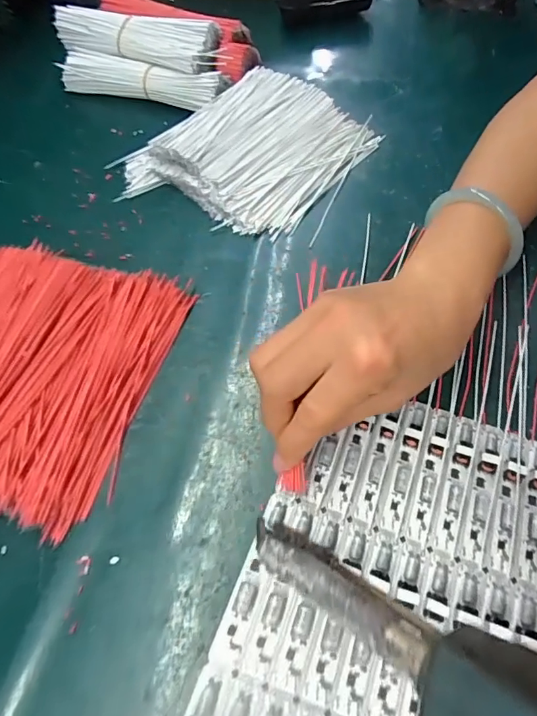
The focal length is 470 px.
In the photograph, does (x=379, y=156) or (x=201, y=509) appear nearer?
(x=201, y=509)

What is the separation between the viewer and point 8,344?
0.31 meters

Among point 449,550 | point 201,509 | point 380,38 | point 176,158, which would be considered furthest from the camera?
point 380,38

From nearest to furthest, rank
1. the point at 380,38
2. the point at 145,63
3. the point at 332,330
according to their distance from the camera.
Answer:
the point at 332,330
the point at 145,63
the point at 380,38

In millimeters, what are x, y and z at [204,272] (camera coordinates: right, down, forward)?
(-43, -68, 350)

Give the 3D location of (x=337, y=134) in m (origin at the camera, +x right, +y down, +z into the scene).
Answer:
(0.061, -0.202, 0.380)

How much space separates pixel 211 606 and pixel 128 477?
0.263ft

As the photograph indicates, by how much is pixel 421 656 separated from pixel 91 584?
0.18 meters

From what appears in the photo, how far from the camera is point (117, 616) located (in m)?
0.27

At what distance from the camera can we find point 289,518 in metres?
0.28

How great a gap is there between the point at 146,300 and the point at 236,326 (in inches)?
2.43

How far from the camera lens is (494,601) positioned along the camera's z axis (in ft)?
0.79

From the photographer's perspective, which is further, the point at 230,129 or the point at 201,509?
the point at 230,129

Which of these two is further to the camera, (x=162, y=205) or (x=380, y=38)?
(x=380, y=38)

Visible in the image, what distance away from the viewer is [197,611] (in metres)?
0.27

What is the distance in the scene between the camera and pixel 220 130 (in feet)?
1.22

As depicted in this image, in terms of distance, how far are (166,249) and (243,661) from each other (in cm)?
25.4

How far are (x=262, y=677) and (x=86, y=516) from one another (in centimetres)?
11.9

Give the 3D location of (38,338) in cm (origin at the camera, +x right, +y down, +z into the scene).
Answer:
(-13.1, -1.9, 31.4)

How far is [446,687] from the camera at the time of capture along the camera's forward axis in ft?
0.46

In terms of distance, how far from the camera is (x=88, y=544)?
0.29m

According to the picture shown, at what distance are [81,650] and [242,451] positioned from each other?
106mm

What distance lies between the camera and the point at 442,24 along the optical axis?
1.531ft
